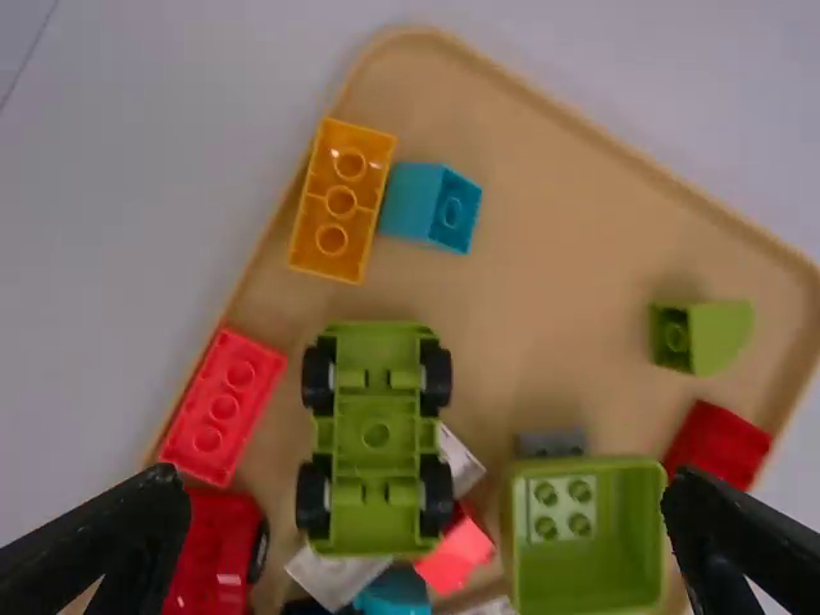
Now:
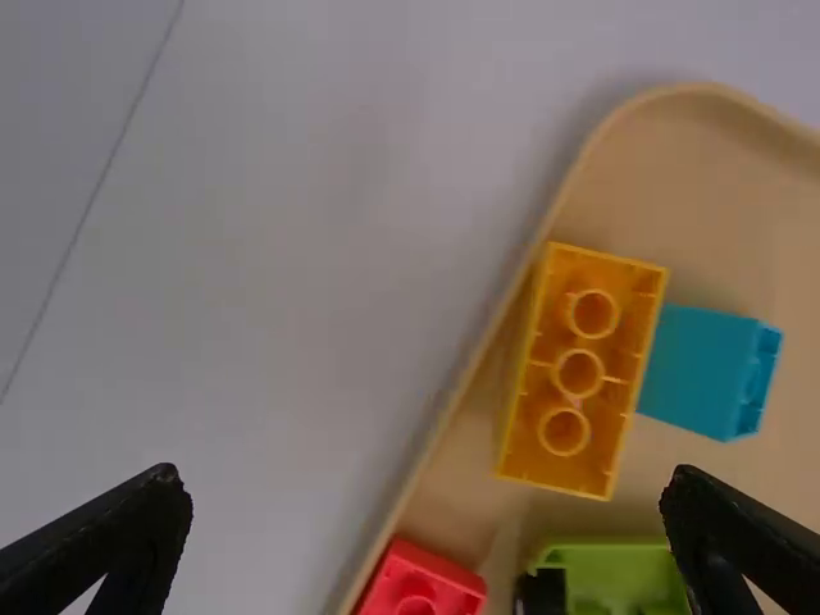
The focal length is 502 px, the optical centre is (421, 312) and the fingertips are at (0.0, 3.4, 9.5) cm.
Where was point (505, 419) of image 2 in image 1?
[292, 230]
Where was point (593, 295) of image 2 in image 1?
[351, 152]
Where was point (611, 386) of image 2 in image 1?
[361, 212]
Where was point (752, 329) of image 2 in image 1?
[439, 171]
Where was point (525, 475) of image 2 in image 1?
[306, 266]
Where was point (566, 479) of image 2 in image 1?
[333, 270]
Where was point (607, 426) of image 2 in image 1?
[359, 236]
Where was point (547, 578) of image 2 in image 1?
[325, 345]
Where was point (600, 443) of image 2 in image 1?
[354, 247]
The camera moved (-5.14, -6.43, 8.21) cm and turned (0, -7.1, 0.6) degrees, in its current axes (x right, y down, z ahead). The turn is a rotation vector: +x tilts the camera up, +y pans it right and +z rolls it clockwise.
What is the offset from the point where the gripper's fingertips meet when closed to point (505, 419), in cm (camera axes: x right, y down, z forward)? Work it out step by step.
In image 1: (292, 230)
Lens distortion: small
Without the rotation = (292, 230) rotated by (0, 7.1, -0.6) degrees = (356, 233)
Disparity in y = 233 - 419 = -186 px
Pixels from centre = 233 - 312 = -79 px
Depth = (focal length * move down - pixels from centre * move ahead) / disparity = (502 * (-6.43) - (-79) * 8.21) / (-186) = (-3227.86 - (-648.59)) / (-186) = -2579.27 / (-186) = 13.9 cm
Right of the camera = (x - centre x) * depth / focal length = (505 - 421) * 13.9 / 502 = 2.3 cm
Down from the camera = (y - centre y) * depth / focal length = (419 - 312) * 13.9 / 502 = 3.0 cm
From the fingertips = (right, down, depth) - fingertips = (2.3, 3.0, 13.9) - (0.0, 3.4, 9.5) = (2.3, -0.4, 4.4) cm
Is that point where the fingertips would close? no
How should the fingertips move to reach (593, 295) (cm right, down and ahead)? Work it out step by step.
In image 1: (351, 152)
Lens distortion: small
Without the rotation = (351, 152) rotated by (0, 7.1, -0.6) degrees = (412, 154)
Disparity in x = 412 - 593 = -181 px
Pixels from centre = 412 - 421 = -9 px
Depth = (focal length * move right - pixels from centre * move ahead) / disparity = (502 * (-5.14) - (-9) * 8.21) / (-181) = (-2580.28 - (-73.89)) / (-181) = -2506.39 / (-181) = 13.8 cm
Right of the camera = (x - centre x) * depth / focal length = (593 - 421) * 13.8 / 502 = 4.7 cm
Down from the camera = (y - centre y) * depth / focal length = (295 - 312) * 13.8 / 502 = -0.5 cm
From the fingertips = (right, down, depth) - fingertips = (4.7, -0.5, 13.8) - (0.0, 3.4, 9.5) = (4.7, -3.9, 4.3) cm
Is that point where the fingertips would close? no
